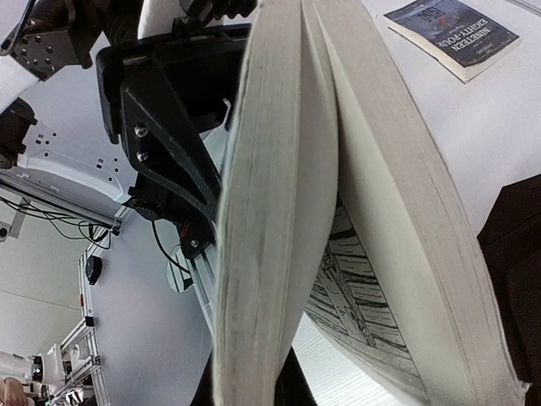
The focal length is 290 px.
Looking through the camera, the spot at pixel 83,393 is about 60.0 centimetres away.
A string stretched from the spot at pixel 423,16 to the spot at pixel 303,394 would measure 58.0 centimetres.
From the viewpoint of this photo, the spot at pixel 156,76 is 11.7 centimetres away.
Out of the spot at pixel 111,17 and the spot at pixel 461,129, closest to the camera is the spot at pixel 111,17.
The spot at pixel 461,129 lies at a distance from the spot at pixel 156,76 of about 38.3 centimetres.
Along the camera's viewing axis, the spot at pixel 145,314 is 55.5 centimetres out.
